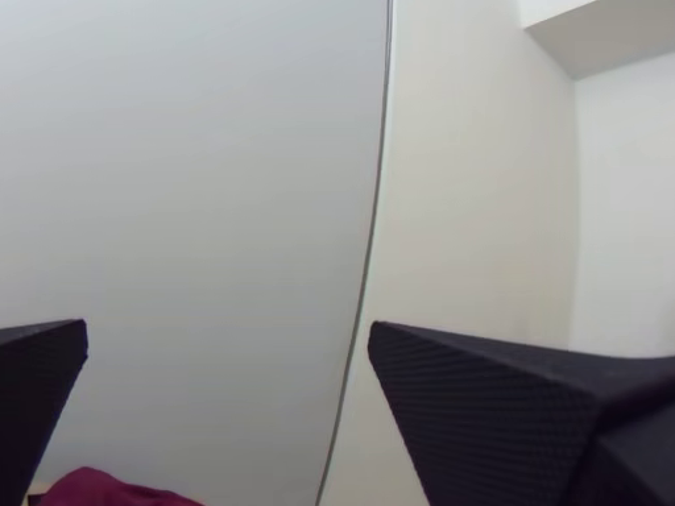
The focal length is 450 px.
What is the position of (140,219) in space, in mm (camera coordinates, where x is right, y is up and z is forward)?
(-281, 47, 605)

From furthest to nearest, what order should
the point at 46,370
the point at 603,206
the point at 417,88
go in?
the point at 603,206
the point at 417,88
the point at 46,370

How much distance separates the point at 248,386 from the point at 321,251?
0.26 meters

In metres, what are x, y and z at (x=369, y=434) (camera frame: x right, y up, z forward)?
(0.078, -0.360, 0.858)

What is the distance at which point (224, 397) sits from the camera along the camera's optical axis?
68.5cm

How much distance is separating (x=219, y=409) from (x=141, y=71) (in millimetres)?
546

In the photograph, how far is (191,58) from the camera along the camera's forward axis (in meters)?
0.65

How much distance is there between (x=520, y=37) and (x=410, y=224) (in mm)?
844

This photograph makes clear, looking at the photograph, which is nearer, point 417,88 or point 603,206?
point 417,88

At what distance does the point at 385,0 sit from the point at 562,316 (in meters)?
1.09

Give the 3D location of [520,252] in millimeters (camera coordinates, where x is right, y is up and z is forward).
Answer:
(502, -6, 1168)

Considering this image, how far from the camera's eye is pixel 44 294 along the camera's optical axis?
0.52 meters

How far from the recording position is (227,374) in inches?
27.06

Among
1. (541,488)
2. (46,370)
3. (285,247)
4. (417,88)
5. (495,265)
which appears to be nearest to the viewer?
(541,488)

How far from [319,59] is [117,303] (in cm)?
56.0

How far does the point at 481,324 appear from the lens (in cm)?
106.4

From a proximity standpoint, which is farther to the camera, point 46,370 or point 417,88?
point 417,88

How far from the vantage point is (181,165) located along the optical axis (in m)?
0.64

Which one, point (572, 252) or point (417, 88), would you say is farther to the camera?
point (572, 252)

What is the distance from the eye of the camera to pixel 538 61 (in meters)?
1.32

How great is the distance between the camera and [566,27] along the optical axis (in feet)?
4.03

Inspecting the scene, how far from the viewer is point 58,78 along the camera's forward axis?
52.4 centimetres

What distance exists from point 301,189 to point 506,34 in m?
0.92
